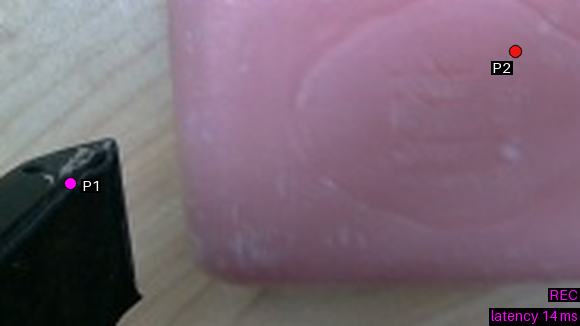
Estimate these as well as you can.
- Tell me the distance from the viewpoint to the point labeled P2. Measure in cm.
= 8.5
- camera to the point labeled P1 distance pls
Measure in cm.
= 8.2
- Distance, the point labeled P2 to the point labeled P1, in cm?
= 5.7
